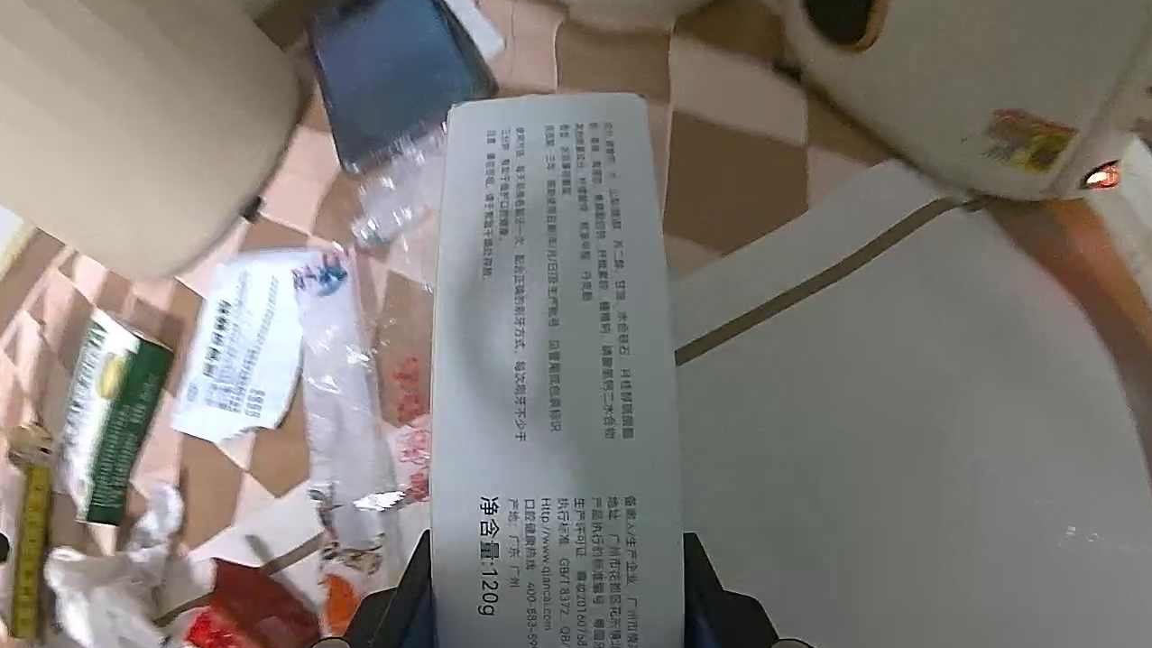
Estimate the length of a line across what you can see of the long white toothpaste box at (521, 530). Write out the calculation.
True size: about 4.6 cm
Endpoints: (431, 532), (681, 527)
Size in the image = sqrt((681 - 431)^2 + (532 - 527)^2) = 250 px
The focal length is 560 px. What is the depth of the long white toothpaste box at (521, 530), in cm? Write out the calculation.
Distance = focal length * true size / size in the image = 560 * 4.6 / 250 = 10.3 cm
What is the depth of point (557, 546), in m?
0.10
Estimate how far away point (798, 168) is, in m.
0.15
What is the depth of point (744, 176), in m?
0.15
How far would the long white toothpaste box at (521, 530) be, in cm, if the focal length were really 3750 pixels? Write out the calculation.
Distance = focal length * true size / size in the image = 3750 * 4.6 / 250 = 69.0 cm
